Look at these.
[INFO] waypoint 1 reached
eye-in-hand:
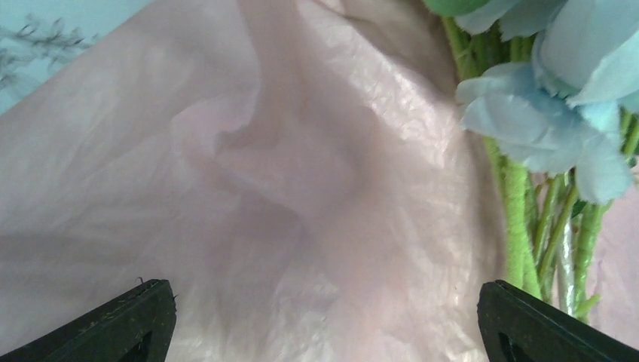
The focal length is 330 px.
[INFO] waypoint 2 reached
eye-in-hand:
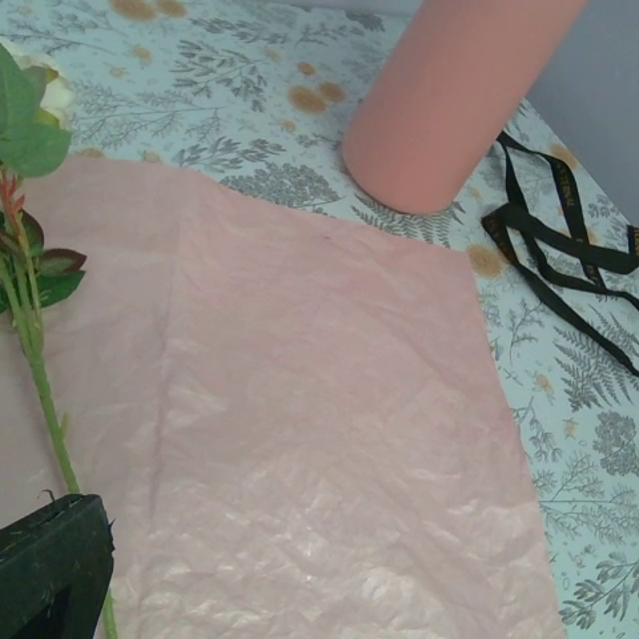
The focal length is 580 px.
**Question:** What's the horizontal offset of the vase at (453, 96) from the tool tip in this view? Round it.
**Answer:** 0.06 metres to the right.

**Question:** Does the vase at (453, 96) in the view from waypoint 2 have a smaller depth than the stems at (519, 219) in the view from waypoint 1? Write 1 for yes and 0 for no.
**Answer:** 0

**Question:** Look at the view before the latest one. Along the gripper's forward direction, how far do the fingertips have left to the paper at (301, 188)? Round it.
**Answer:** About 0.03 metres.

